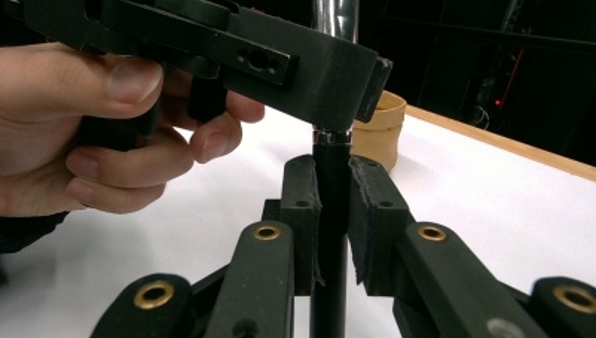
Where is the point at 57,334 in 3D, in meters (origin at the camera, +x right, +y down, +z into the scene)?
(-0.133, 0.091, 0.178)

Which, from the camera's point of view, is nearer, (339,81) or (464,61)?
(339,81)

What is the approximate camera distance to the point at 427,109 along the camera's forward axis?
1447 millimetres

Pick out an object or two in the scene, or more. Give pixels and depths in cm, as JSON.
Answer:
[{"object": "black handle", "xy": [330, 277], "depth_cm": 8.7}]

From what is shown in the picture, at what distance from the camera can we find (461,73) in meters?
1.393

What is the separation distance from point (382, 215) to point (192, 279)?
0.595 ft

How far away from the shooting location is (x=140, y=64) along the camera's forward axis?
0.109m

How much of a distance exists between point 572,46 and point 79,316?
1.184 meters

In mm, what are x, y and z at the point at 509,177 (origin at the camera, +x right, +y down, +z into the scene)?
(225, 9, 338)

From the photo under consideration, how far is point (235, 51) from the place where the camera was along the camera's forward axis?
0.091 m

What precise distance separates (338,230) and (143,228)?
215mm

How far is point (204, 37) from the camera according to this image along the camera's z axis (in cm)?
9.2

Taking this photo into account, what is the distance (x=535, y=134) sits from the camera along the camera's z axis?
151.9 centimetres

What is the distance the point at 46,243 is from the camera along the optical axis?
0.783 ft

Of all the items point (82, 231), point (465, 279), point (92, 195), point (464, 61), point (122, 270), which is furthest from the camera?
point (464, 61)

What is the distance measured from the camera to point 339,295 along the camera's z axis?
8.7 centimetres

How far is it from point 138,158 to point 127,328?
11.1 cm

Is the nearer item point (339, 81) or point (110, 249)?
point (339, 81)
